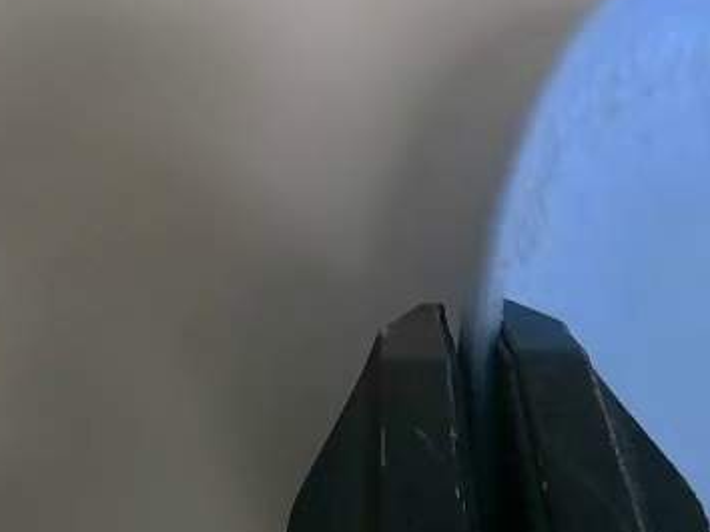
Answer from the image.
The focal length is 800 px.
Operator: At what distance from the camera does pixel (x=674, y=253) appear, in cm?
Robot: 13.7 centimetres
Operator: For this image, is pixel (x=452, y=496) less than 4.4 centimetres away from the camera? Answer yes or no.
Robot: no
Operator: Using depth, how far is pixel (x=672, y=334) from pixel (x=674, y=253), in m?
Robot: 0.015 metres
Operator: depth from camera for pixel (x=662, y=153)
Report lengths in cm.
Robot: 14.0 centimetres
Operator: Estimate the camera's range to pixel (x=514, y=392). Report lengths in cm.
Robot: 7.4 centimetres
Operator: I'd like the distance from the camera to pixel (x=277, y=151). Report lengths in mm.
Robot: 134 millimetres
